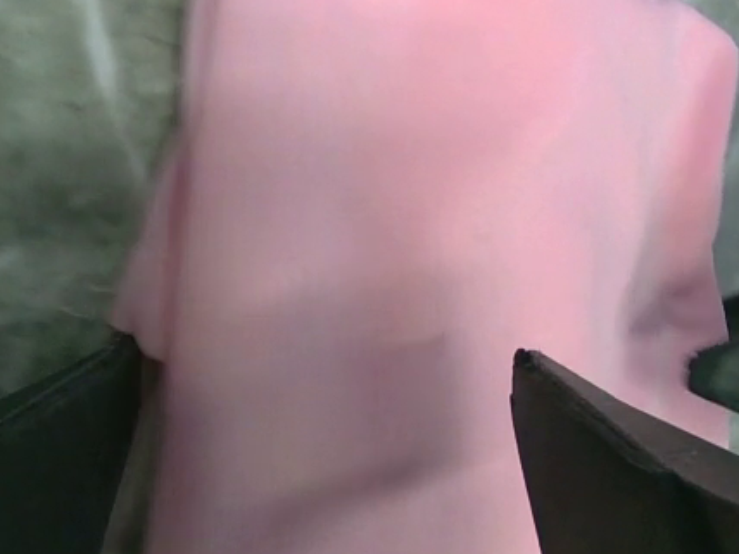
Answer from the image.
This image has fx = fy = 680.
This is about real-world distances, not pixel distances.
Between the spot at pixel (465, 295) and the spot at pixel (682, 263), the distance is 0.122 metres.
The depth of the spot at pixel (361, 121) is 0.181 metres.
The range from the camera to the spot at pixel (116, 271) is 0.149 metres.
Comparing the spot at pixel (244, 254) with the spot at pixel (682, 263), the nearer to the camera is the spot at pixel (244, 254).
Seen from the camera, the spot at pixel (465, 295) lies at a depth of 0.204 metres.
